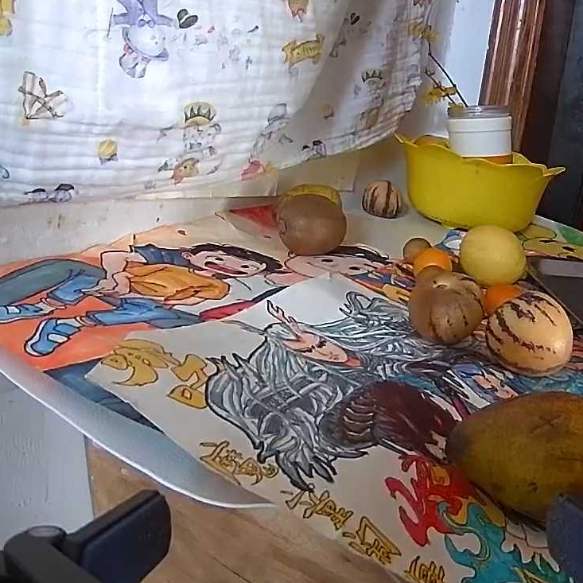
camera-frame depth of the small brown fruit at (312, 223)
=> 19.8 inches
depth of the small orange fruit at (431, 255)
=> 19.0 inches
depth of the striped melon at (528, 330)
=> 13.3 inches
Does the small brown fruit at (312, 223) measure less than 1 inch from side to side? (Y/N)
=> N
